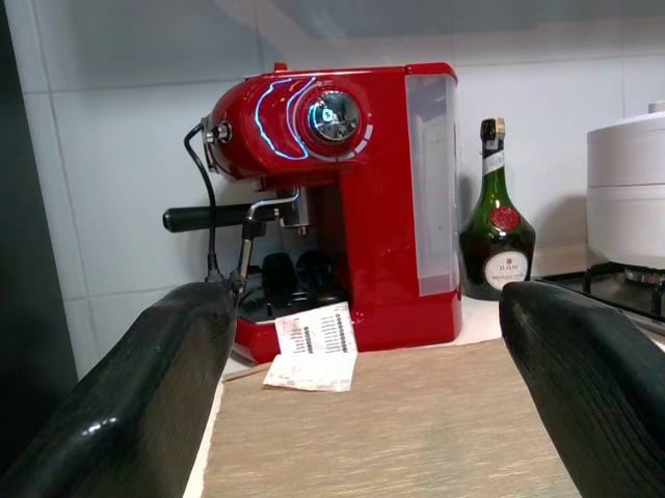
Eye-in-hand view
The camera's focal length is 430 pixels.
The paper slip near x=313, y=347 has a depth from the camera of 0.398 m.
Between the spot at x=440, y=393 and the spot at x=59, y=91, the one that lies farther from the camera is the spot at x=59, y=91.
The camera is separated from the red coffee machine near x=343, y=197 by 0.404 m.
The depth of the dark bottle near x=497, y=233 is 0.540 m.
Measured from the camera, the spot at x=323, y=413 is 0.308 m away.
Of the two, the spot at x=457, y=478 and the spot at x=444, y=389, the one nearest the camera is the spot at x=457, y=478.
